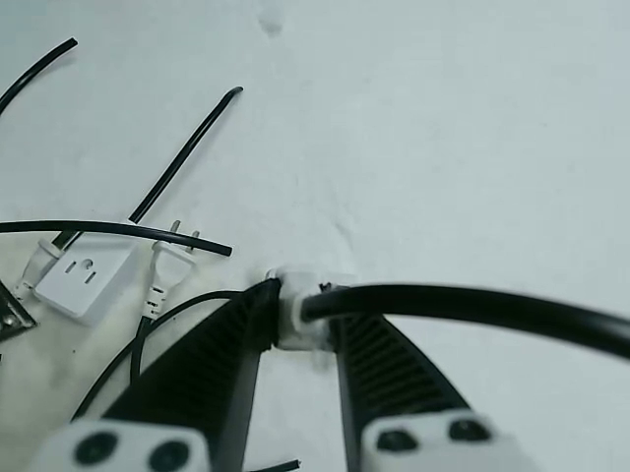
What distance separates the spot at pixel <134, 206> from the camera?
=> 10.1 in
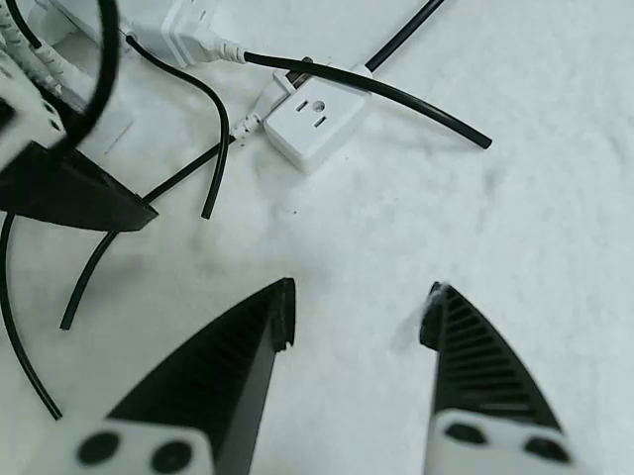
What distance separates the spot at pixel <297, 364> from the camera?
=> 7.8 in
